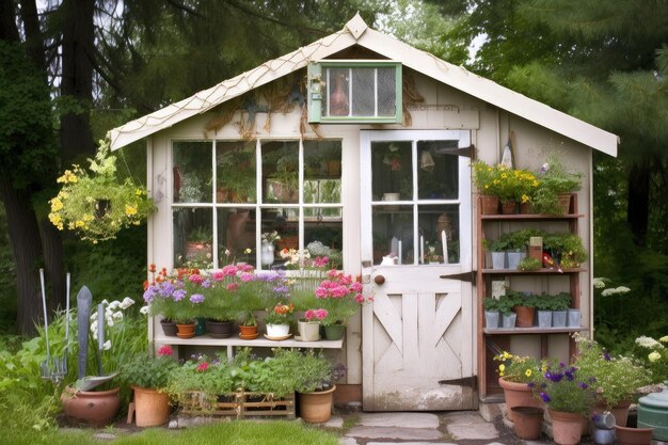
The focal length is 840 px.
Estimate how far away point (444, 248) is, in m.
6.83
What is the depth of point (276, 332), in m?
6.59
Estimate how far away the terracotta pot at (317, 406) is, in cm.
629.7
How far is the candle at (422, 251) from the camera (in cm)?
682.0
